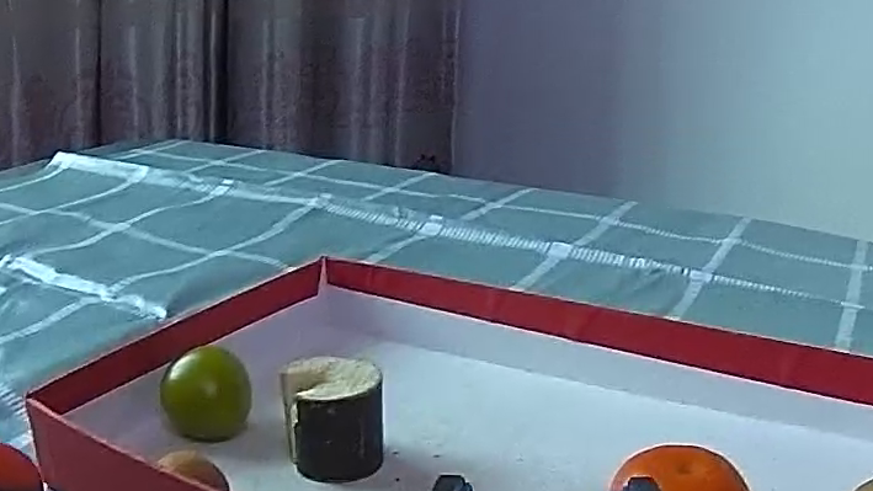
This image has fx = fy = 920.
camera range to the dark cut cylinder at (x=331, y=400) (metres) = 0.301
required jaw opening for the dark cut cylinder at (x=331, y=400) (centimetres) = 3.3
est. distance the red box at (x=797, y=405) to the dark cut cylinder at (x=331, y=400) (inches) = 7.4
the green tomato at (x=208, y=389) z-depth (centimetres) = 32.2
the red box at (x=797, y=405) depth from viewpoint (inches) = 14.4
